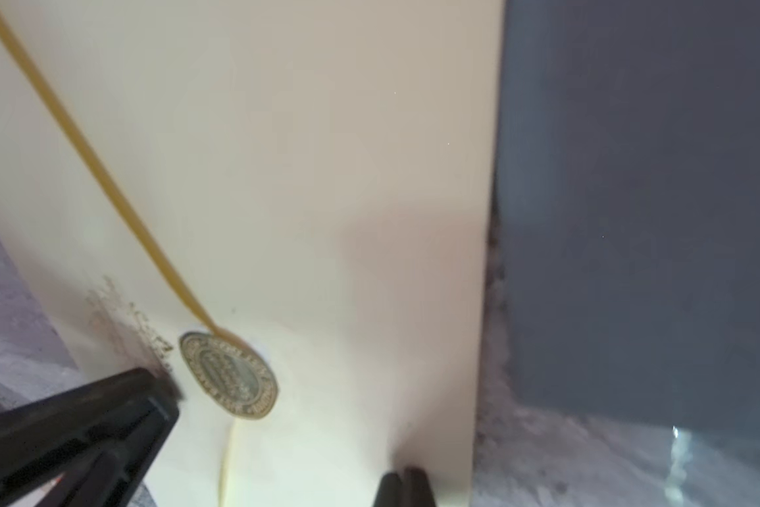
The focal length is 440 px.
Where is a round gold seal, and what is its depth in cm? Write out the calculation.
Location: (233, 375)
Opposite edges: (188, 333), (270, 410)
Size in the image = √((270 - 188)² + (410 - 333)²) = 112 px
True size ≈ 2.5 cm
Distance = focal length × true size / size in the image = 440 × 2.5 / 112 = 9.8 cm
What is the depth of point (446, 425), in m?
0.08
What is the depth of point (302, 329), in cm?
8.4
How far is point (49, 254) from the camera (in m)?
0.10
